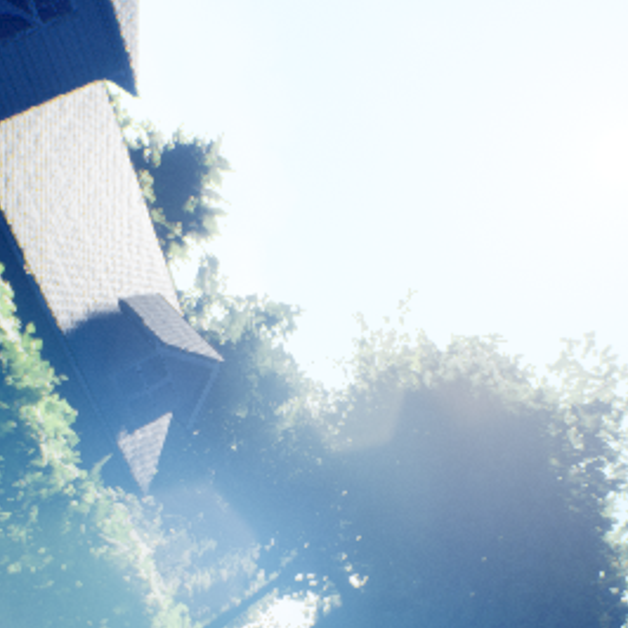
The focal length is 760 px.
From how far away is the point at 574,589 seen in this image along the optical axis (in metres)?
28.3

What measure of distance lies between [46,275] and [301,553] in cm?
3533

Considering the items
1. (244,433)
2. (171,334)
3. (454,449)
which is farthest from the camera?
(244,433)

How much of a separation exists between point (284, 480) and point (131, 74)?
35922 millimetres

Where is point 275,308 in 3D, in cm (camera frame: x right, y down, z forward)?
(-361, 11, 7045)

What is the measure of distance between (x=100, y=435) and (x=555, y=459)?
30.7 metres

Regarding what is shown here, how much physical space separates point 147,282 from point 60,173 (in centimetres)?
518

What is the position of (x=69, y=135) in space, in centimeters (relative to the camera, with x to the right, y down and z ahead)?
(-581, -399, 1886)

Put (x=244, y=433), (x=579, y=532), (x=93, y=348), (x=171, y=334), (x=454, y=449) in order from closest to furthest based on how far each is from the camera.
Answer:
1. (x=93, y=348)
2. (x=171, y=334)
3. (x=454, y=449)
4. (x=579, y=532)
5. (x=244, y=433)

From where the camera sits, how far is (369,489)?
4866 centimetres

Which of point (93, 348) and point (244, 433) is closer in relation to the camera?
point (93, 348)

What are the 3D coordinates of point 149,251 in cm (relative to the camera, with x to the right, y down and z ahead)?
(-491, -163, 2315)

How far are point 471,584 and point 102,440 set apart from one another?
19.6m

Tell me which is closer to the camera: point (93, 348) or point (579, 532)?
point (93, 348)

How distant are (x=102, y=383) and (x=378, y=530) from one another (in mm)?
31616

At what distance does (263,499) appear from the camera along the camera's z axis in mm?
52698

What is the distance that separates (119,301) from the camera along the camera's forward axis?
2034cm

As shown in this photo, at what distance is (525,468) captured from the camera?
38584 millimetres

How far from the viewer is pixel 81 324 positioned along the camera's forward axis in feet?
59.9

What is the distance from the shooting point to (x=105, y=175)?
20595 mm

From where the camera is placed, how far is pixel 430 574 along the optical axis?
4628cm

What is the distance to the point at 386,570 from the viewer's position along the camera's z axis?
46484 mm
